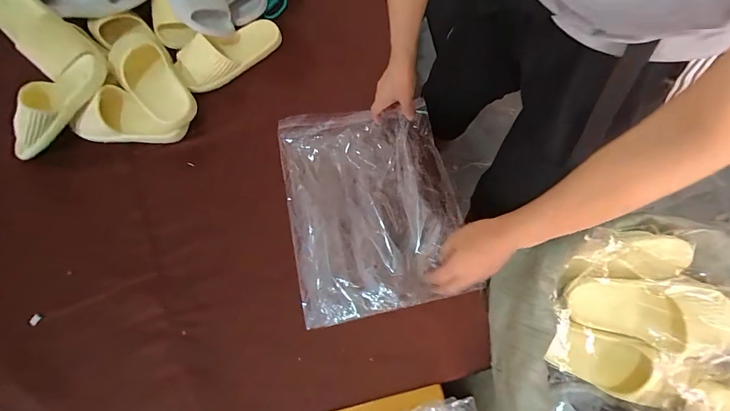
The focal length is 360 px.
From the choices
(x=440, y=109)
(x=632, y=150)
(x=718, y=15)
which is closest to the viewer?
(x=718, y=15)

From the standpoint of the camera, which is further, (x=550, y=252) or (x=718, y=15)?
(x=550, y=252)

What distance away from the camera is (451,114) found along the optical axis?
71.6 centimetres

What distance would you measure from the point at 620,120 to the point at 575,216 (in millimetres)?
144

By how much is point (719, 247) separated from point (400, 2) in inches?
24.07

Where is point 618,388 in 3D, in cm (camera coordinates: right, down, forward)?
(41.9, 30.2, 59.9)

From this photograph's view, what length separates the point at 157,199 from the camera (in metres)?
0.70

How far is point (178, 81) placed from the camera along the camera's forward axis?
2.516 ft

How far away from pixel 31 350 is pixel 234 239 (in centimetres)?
40.9

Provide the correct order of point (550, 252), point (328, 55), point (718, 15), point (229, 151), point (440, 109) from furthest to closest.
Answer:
1. point (328, 55)
2. point (229, 151)
3. point (440, 109)
4. point (550, 252)
5. point (718, 15)

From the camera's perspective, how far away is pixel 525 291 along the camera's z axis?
53.5 cm

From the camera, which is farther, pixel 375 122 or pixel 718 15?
pixel 375 122

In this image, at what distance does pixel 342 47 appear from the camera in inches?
39.49

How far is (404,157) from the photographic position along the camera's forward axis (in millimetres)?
683

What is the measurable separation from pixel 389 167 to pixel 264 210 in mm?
396

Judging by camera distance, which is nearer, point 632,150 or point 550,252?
point 632,150

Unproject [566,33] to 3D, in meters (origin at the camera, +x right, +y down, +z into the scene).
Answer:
(0.208, -0.178, 0.375)

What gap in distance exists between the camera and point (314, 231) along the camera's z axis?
64.6 cm

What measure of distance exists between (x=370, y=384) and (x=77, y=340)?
0.59 m

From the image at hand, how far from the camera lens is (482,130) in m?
1.26

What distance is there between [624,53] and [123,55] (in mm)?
855

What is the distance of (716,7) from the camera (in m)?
0.23

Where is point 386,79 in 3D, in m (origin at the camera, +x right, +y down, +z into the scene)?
(0.035, -0.207, 0.595)
